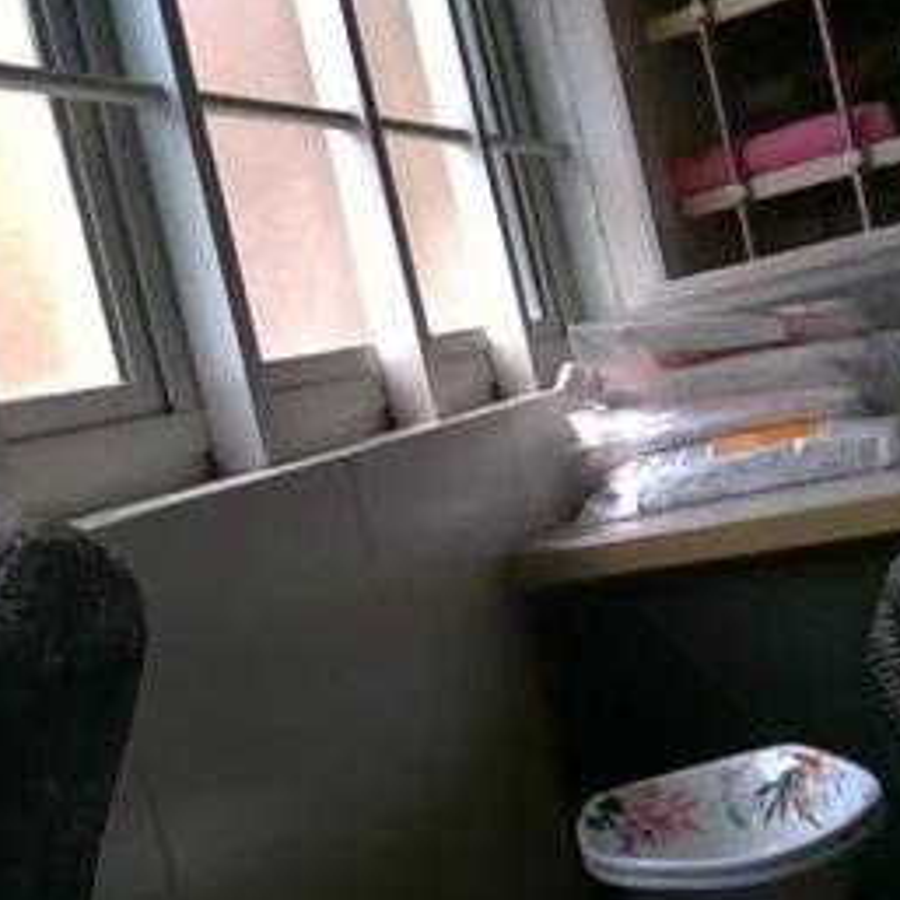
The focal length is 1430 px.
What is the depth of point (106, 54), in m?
0.76
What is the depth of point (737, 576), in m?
0.81
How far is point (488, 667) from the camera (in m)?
0.82
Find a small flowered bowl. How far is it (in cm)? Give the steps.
Pixel: (733, 828)
Edge pixels: (615, 890), (885, 815)
Size in pixels = sqrt((885 - 615)^2 + (890 - 815)^2) = 280 px
Physical size ≈ 12.8 cm
Distance = focal length * physical size / size in pixels = 1430 * 12.8 / 280 = 65.4 cm
